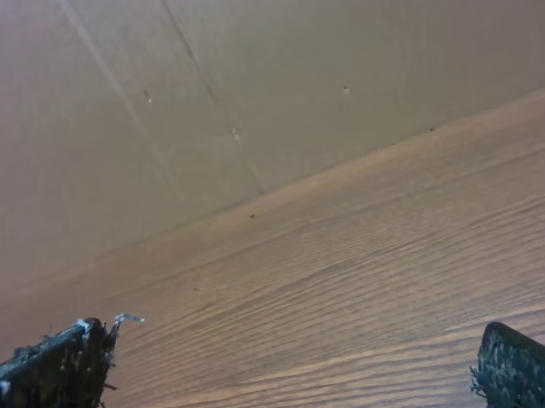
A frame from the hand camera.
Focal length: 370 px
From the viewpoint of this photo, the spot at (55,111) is 25.2 inches away.
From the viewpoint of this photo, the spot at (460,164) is 17.7 inches away.
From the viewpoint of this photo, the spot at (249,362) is 13.4 inches away.
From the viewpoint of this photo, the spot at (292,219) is 21.0 inches away.
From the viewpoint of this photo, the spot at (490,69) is 20.6 inches away.
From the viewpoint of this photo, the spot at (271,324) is 14.6 inches away.
